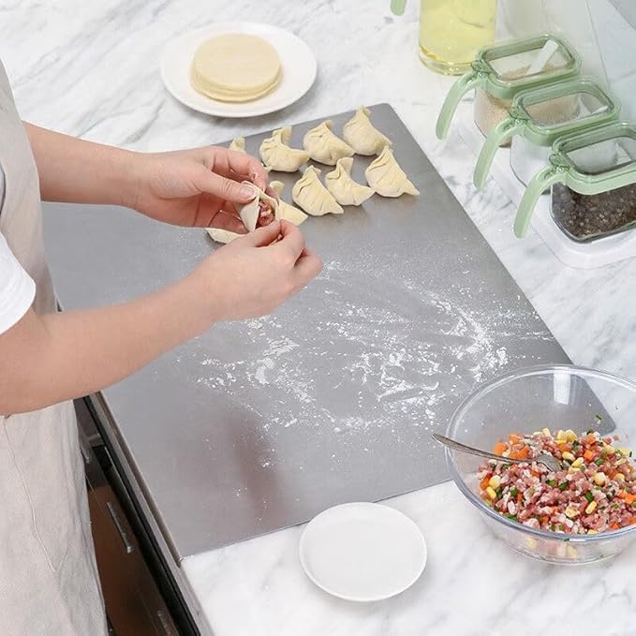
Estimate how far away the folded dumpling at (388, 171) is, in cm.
158.2
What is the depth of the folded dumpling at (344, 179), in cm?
157.2
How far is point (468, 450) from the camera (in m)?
1.319
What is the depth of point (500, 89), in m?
1.578
